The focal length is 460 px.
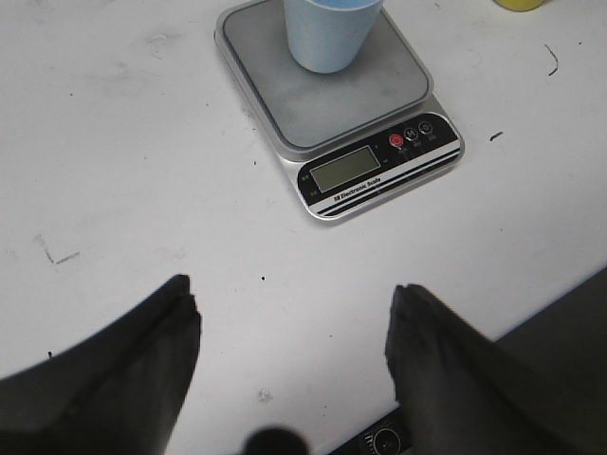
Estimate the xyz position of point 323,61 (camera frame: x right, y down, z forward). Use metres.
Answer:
(0.015, -0.110, 0.354)

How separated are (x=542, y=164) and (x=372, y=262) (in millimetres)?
179

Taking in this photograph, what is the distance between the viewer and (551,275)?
37.1cm

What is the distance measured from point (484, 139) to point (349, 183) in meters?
0.138

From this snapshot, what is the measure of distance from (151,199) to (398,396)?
29.3cm

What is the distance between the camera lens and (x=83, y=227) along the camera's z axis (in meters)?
0.352

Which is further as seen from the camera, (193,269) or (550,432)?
(193,269)

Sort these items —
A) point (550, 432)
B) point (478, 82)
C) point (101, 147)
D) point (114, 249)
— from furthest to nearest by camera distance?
point (478, 82)
point (101, 147)
point (114, 249)
point (550, 432)

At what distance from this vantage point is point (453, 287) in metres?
0.360

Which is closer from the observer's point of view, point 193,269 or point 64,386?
point 64,386

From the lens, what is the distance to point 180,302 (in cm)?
10.5

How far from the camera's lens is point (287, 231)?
1.195 feet

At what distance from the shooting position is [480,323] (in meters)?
0.352

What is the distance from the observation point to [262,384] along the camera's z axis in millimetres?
323

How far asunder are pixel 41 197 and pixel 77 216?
32mm

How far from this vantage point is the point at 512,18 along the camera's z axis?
463 mm

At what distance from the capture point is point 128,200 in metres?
0.362

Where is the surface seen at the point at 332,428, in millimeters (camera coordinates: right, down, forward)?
(19, 151, 317)

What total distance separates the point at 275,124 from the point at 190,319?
0.259 metres

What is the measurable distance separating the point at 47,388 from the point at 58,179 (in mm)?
335

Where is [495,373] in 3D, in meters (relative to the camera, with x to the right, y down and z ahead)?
(0.032, 0.028, 0.078)

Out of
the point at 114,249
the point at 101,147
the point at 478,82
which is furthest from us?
the point at 478,82

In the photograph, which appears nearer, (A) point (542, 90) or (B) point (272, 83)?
(B) point (272, 83)
